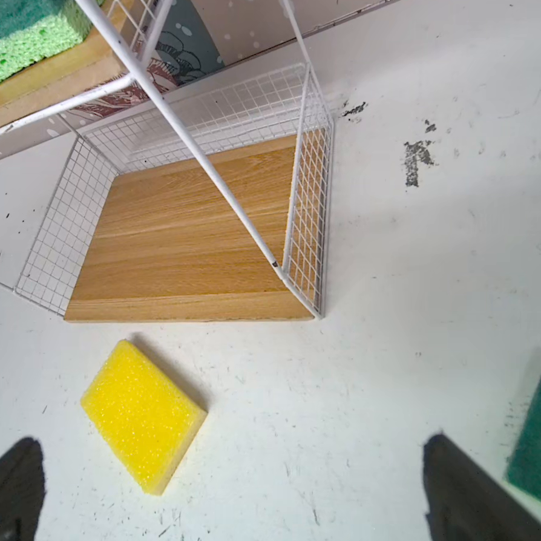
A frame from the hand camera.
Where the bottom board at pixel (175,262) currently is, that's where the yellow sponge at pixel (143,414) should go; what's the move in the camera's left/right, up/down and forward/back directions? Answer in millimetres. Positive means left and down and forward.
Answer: [-17, -114, 73]
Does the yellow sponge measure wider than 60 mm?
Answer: yes
